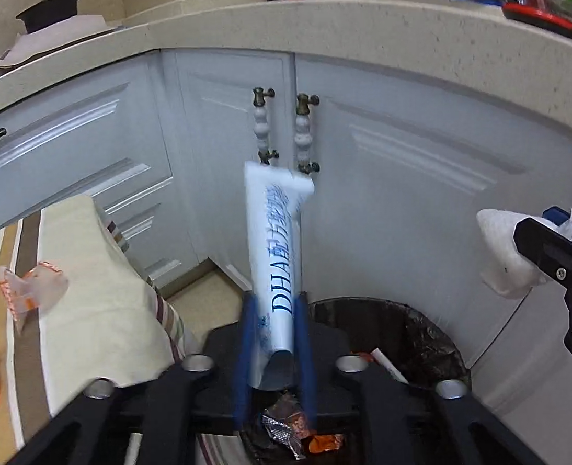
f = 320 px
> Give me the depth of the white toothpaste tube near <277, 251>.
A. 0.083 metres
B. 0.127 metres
B.
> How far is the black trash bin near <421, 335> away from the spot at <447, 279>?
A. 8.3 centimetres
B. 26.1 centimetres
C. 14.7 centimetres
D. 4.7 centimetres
A.
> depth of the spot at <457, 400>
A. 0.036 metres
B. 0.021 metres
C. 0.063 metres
C.
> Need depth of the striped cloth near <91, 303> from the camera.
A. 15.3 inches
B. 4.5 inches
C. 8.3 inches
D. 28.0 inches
C.
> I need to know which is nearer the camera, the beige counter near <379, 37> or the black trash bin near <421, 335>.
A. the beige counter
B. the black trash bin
A.
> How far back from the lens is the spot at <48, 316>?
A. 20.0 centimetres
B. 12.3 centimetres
A.
